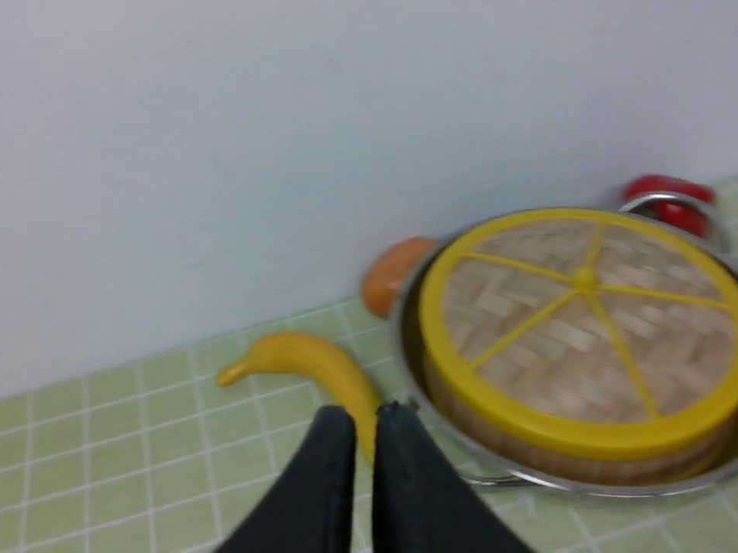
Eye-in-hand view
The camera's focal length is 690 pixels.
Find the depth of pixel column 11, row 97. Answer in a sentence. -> The camera sees pixel column 11, row 97 at a depth of 42.2 cm.
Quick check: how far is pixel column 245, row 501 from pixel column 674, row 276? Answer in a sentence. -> A string stretched from pixel column 245, row 501 to pixel column 674, row 276 would measure 33.5 cm.
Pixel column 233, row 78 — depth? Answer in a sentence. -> From the viewpoint of this photo, pixel column 233, row 78 is 45.9 cm away.
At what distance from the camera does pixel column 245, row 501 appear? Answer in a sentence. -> By my estimate, pixel column 245, row 501 is 48.2 cm from the camera.
